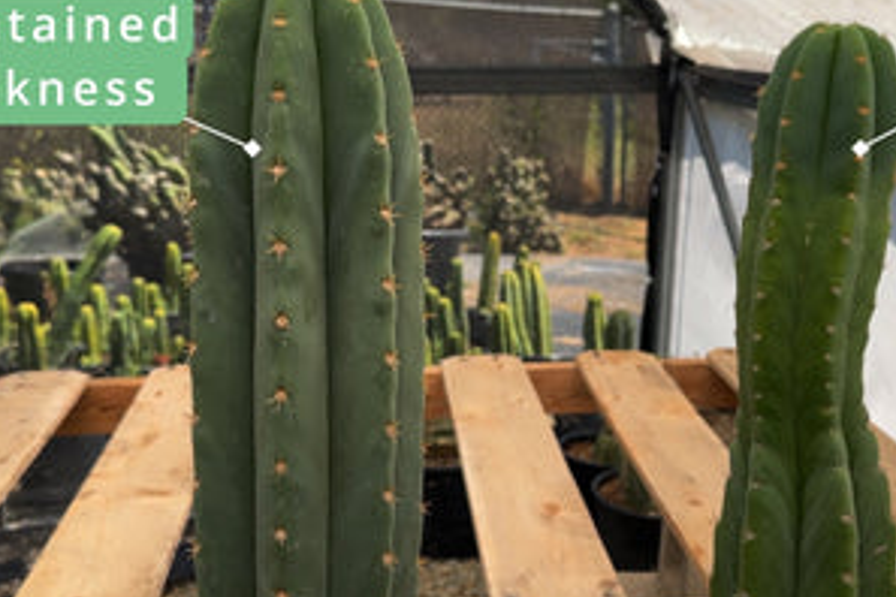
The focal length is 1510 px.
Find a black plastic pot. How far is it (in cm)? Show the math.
Position in the image: (625, 529)
Endpoints: (592, 480), (650, 568)
Apparent size = sqrt((650 - 592)**2 + (568 - 480)**2) = 105 px
Real size ~ 14.3 cm
Distance = focal length * real size / apparent size = 1510 * 14.3 / 105 = 205.6 cm
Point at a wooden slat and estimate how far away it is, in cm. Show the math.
Position in the image: (665, 444)
Endpoints: (613, 354), (710, 574)
Apparent size = sqrt((710 - 613)**2 + (574 - 354)**2) = 240 px
Real size ~ 25.5 cm
Distance = focal length * real size / apparent size = 1510 * 25.5 / 240 = 160.4 cm
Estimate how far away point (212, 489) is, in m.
1.034
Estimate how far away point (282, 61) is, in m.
0.989
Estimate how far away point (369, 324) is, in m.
1.010
